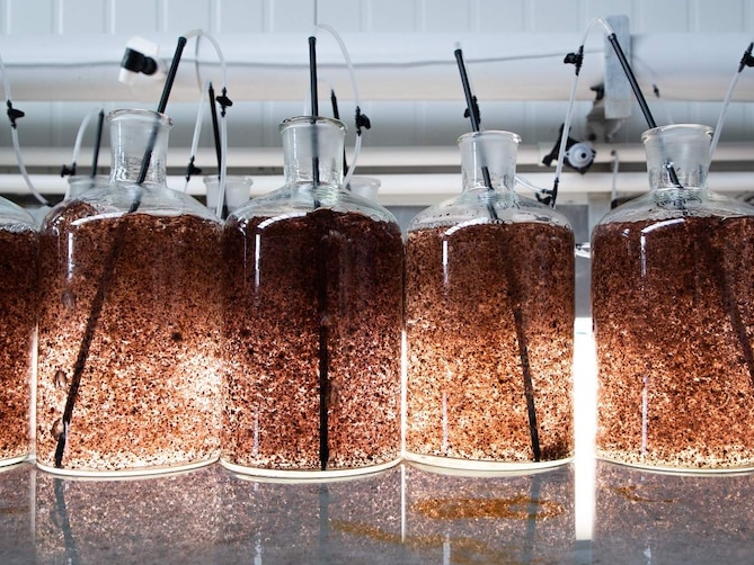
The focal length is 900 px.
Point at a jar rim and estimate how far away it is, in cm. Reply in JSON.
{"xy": [679, 129], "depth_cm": 106.3}
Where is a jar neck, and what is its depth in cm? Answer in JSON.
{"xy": [139, 148], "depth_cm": 106.9}
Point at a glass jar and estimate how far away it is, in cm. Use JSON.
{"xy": [131, 320], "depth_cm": 98.5}
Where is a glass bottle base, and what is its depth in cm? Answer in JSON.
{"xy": [686, 468], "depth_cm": 100.0}
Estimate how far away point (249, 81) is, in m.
1.441
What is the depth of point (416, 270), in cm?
107.6
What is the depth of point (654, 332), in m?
1.026
